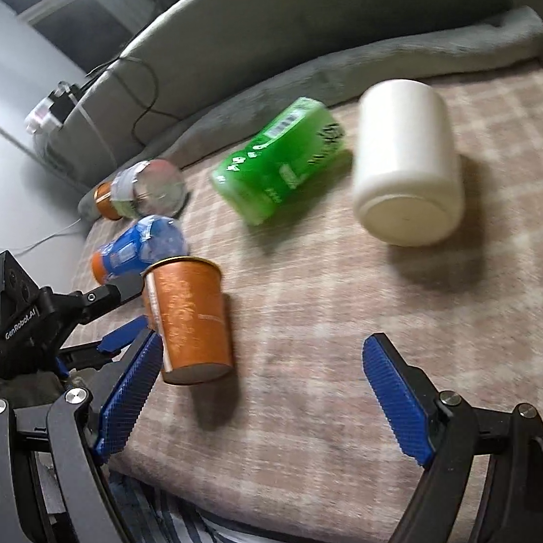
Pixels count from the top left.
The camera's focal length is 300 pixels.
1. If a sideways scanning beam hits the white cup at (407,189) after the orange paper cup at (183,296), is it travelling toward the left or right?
Right
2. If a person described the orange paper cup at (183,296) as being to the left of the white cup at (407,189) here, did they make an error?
No
